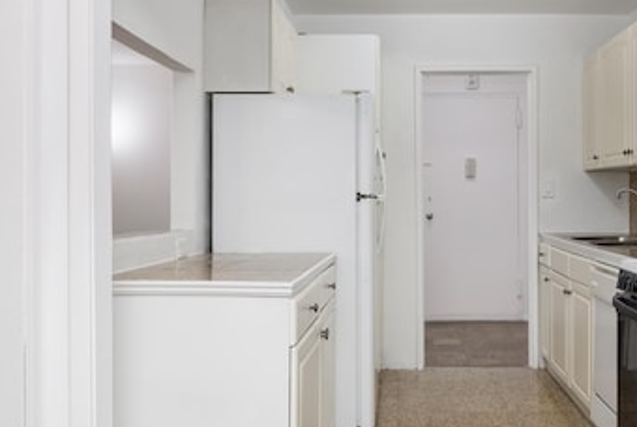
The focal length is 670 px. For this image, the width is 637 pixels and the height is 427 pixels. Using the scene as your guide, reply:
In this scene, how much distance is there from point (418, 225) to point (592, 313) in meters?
1.56

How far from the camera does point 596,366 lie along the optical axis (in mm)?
2827

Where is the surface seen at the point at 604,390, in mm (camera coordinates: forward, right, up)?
(2718, 1231, -766)

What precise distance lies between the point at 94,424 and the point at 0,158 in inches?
24.9

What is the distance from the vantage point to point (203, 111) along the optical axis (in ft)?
9.90

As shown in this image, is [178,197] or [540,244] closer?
[178,197]

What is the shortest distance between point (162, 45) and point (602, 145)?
2540 millimetres

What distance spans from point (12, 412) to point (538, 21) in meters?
3.78

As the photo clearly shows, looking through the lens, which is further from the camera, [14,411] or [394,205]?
[394,205]

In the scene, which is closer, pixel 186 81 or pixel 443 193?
pixel 186 81

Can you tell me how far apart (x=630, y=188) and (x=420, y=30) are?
5.65 ft

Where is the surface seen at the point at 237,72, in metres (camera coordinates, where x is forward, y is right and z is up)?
(3.07, -0.35, 0.63)

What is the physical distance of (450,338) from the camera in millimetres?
5300

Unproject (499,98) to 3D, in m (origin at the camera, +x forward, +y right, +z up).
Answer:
(6.00, 1.68, 1.07)

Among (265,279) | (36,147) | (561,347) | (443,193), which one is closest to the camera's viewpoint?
(36,147)

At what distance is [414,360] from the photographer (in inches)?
169

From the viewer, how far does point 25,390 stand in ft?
5.14

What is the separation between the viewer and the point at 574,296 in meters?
3.29

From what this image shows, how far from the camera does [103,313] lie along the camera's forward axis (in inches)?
65.6

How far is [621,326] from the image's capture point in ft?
7.63

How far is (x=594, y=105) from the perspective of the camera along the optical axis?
390 cm

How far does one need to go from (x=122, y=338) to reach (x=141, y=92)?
4501 millimetres

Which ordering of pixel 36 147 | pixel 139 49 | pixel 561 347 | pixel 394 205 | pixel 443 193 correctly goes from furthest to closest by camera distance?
pixel 443 193, pixel 394 205, pixel 561 347, pixel 139 49, pixel 36 147
